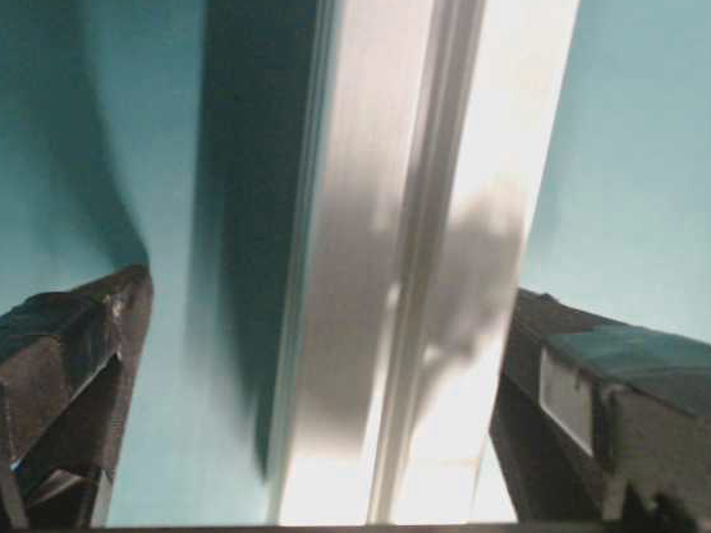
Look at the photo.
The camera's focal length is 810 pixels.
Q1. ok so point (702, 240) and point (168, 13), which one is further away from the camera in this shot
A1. Point (702, 240)

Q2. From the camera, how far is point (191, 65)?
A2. 14.5 cm

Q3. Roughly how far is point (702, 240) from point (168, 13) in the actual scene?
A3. 11.3 cm

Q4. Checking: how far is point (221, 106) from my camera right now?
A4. 14.8 cm

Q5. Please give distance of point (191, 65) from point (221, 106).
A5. 0.9 cm

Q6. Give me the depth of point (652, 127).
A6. 15.8 cm

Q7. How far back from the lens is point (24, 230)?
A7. 15.3 cm

